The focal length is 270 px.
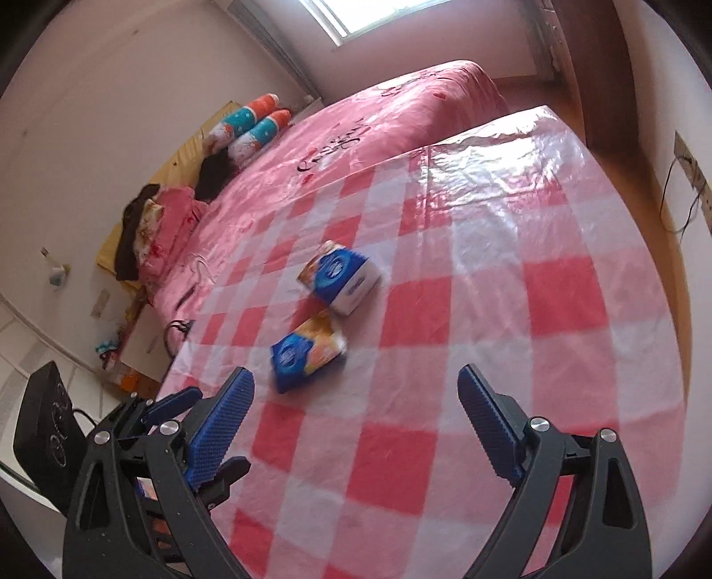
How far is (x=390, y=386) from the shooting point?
7.22 inches

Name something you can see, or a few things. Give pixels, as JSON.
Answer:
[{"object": "cable", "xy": [666, 181]}]

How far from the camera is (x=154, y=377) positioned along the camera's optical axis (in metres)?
1.617

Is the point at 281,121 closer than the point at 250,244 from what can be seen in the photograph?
No

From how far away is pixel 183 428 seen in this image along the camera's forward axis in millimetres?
66

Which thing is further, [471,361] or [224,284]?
[224,284]

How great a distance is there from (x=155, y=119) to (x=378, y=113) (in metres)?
2.171

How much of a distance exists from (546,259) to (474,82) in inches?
48.19

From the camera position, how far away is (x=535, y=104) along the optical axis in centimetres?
119.1

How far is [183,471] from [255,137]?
226.4cm

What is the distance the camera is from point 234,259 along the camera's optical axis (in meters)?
0.492

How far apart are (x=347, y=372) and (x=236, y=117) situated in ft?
7.318

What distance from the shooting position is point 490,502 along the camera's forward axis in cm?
10.5

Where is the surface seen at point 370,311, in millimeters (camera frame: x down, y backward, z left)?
(14, -233, -10)

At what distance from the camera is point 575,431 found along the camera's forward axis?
100 mm

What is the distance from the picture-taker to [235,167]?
1.806 metres

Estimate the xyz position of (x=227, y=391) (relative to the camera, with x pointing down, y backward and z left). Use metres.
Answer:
(0.036, -0.091, 0.050)

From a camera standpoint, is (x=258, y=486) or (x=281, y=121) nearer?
(x=258, y=486)
